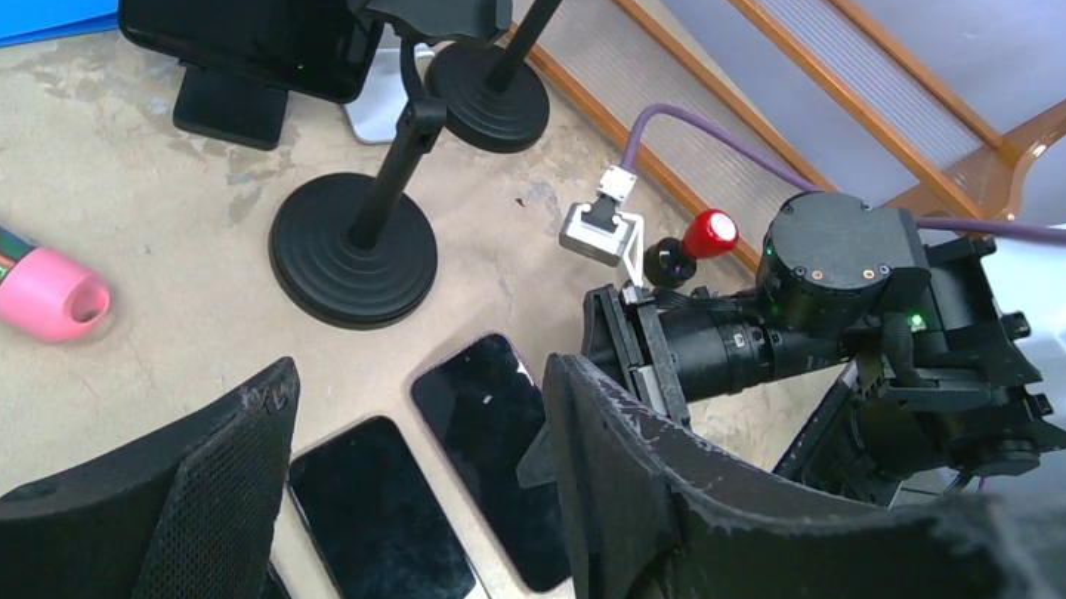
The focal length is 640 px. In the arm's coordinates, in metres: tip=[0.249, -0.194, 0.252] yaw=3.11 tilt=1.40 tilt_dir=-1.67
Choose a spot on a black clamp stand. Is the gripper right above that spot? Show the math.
Black clamp stand: pixel (351, 247)
Spot straight below the gripper: (287, 529)
Error right in the picture: about 0.013 m
Error up in the picture: about 0.168 m
Picture right, in the arm's axes = (cos(yaw), sin(yaw)) = (cos(3.11), sin(3.11)) = (-1.000, 0.032)
Picture up, in the arm's axes = (-sin(yaw), cos(yaw)) = (-0.032, -1.000)
Move = error right * picture right + error up * picture up = 0.013 * (-1.000, 0.032) + 0.168 * (-0.032, -1.000) = (-0.018, -0.168) m
Target = tip + move = (0.249, -0.194) + (-0.018, -0.168) = (0.231, -0.362) m
Distance to move = sqrt((-0.018)^2 + (-0.168)^2) = 0.169 m
Lined up (within 0.02 m)? 0.169 >= 0.02, so no
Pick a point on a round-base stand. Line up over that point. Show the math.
Round-base stand: pixel (360, 286)
Spot straight below the gripper: (287, 529)
Error right in the picture: about 0.021 m
Error up in the picture: about 0.144 m
Picture right, in the arm's axes = (cos(yaw), sin(yaw)) = (cos(3.11), sin(3.11)) = (-1.000, 0.032)
Picture up, in the arm's axes = (-sin(yaw), cos(yaw)) = (-0.032, -1.000)
Move = error right * picture right + error up * picture up = 0.021 * (-1.000, 0.032) + 0.144 * (-0.032, -1.000) = (-0.026, -0.143) m
Target = tip + move = (0.249, -0.194) + (-0.026, -0.143) = (0.223, -0.337) m
Distance to move = sqrt((-0.026)^2 + (-0.143)^2) = 0.145 m
Lined up already (within 0.02 m)? 0.145 >= 0.02, so no
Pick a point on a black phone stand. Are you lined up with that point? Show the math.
Black phone stand: pixel (229, 108)
Spot straight below the gripper: (287, 529)
Error right in the picture: about -0.080 m
Error up in the picture: about 0.261 m
Picture right, in the arm's axes = (cos(yaw), sin(yaw)) = (cos(3.11), sin(3.11)) = (-1.000, 0.032)
Picture up, in the arm's axes = (-sin(yaw), cos(yaw)) = (-0.032, -1.000)
Move = error right * picture right + error up * picture up = -0.080 * (-1.000, 0.032) + 0.261 * (-0.032, -1.000) = (0.072, -0.264) m
Target = tip + move = (0.249, -0.194) + (0.072, -0.264) = (0.321, -0.458) m
Distance to move = sqrt(0.072^2 + (-0.264)^2) = 0.274 m
Lined up (within 0.02 m)? 0.274 >= 0.02, so no
